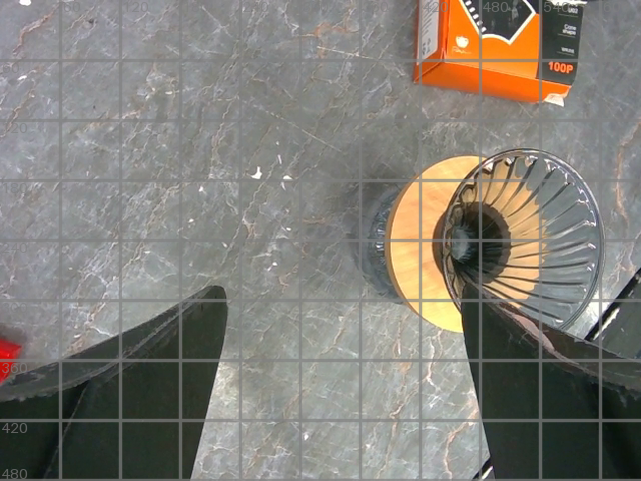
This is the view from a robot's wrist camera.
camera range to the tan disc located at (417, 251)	27.9 centimeters
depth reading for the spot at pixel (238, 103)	35.7 centimeters
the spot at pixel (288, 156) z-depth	36.7 centimeters
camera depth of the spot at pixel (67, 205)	33.2 centimeters
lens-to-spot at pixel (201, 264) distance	35.3 centimeters
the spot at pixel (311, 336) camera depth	37.4 centimeters
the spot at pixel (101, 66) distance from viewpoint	33.5 centimeters
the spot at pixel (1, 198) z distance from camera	32.2 centimeters
